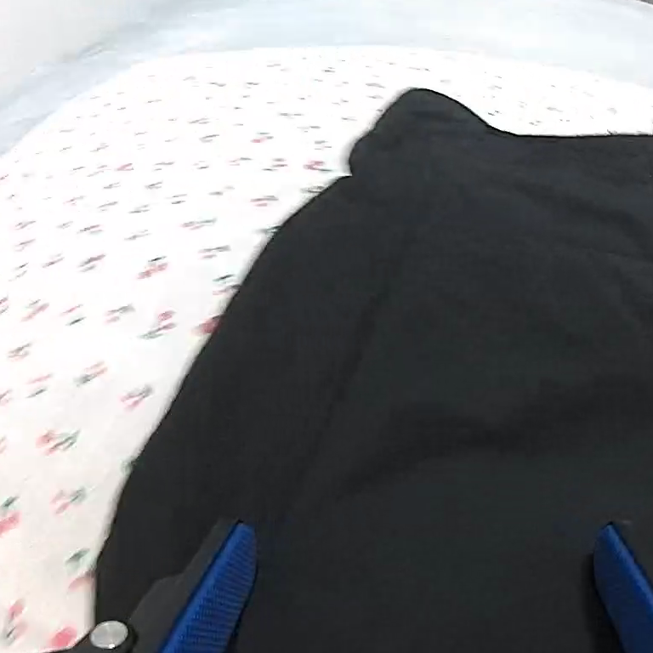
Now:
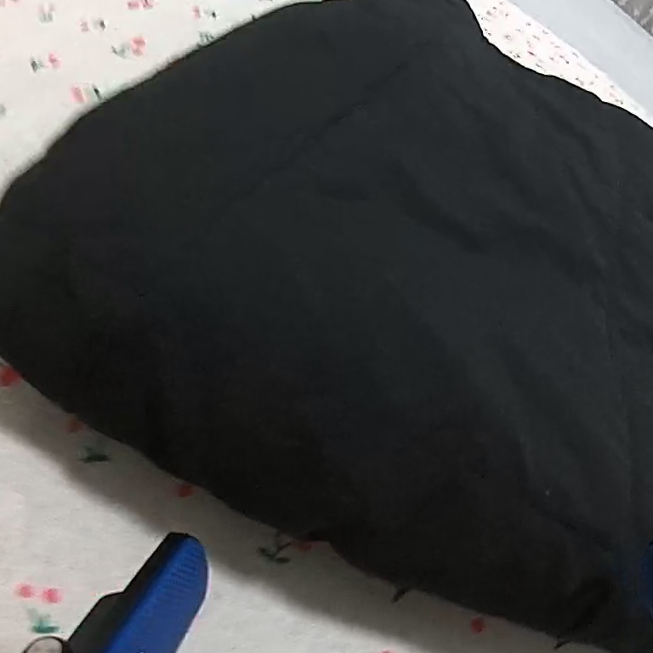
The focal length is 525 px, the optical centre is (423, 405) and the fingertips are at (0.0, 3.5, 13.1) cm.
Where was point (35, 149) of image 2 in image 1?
[117, 473]
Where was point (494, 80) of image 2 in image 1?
[504, 201]
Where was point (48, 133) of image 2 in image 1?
[124, 453]
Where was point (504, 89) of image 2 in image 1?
[517, 207]
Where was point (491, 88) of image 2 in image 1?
[501, 217]
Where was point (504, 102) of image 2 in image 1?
[519, 228]
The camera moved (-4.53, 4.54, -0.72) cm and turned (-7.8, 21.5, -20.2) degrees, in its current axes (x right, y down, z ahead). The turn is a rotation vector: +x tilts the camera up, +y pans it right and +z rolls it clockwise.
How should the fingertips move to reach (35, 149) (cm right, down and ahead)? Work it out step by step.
Match in image 1: (117, 473)
Lens distortion: too large to triangulate
Estimated depth ~ 14.3 cm
Right of the camera ~ -15.0 cm
Down from the camera ~ -9.9 cm
Offset = (right, down, depth) - fingertips = (-15.0, -9.9, 14.3) - (0.0, 3.5, 13.1) = (-15.0, -13.4, 1.2) cm
Is that point where the fingertips would close? no
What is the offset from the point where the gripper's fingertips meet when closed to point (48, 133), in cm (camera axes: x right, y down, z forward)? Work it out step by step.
Match in image 1: (124, 453)
Lens distortion: too large to triangulate
Estimated depth ~ 14.8 cm
Right of the camera ~ -15.0 cm
Down from the camera ~ -10.8 cm
Offset = (right, down, depth) - fingertips = (-15.0, -10.8, 14.8) - (0.0, 3.5, 13.1) = (-15.0, -14.3, 1.7) cm
Is that point where the fingertips would close? no
